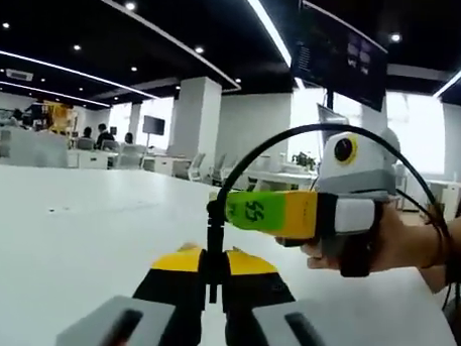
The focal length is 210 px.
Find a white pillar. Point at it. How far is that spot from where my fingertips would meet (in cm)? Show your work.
Where the fingertips would meet: pixel (204, 229), depth ~ 12.4 cm
White pillar: pixel (196, 125), depth ~ 459.4 cm
Ahead = object depth - fingertip depth = 459.4 - 12.4 = 447.0 cm
Right of the fingertips ~ -27.6 cm
Down from the fingertips ~ -51.0 cm
Distance = sqrt(ahead**2 + right**2 + down**2) = sqrt(447.0**2 + (-27.6)**2 + (-51.0)**2) = 450.7 cm
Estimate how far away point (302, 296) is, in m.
0.179
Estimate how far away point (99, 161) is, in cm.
230.3
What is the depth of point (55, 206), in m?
0.354
